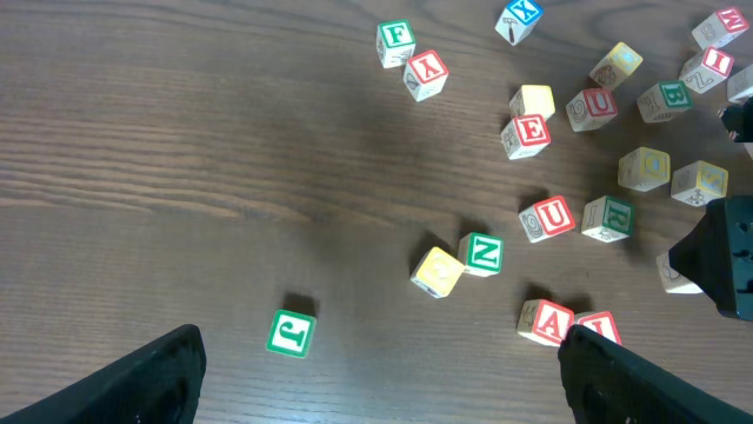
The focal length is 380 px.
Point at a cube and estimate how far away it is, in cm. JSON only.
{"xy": [547, 219], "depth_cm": 32.8}
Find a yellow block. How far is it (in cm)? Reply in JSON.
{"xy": [624, 57], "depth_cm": 38.2}
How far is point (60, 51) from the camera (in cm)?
36.2
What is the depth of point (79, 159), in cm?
33.5
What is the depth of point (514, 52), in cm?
41.0
